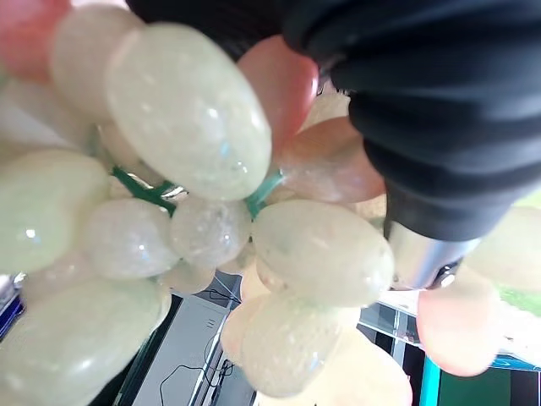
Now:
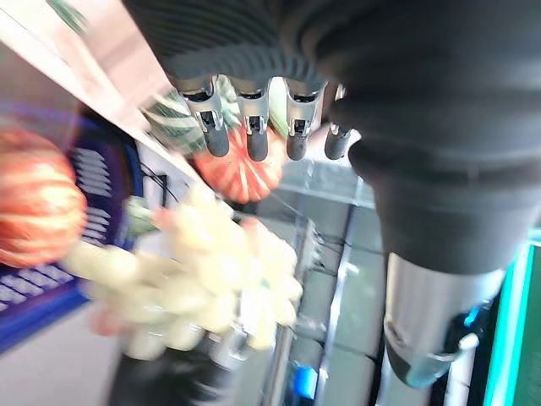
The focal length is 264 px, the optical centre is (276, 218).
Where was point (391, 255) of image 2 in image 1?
on the gripper
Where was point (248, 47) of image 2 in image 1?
moved
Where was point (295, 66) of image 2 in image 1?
moved
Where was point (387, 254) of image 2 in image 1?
on the gripper
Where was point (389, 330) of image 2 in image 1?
on the gripper
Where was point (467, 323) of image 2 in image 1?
on the gripper
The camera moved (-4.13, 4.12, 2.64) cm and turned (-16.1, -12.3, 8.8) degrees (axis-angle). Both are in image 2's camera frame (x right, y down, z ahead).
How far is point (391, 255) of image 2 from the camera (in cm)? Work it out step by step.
Match in image 1: it moves with the camera, so can't triangulate
Depth by eye ~ 7.5 cm
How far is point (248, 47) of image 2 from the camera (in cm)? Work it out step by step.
Match in image 1: it moved, so can't triangulate
Depth by eye ~ 7.2 cm
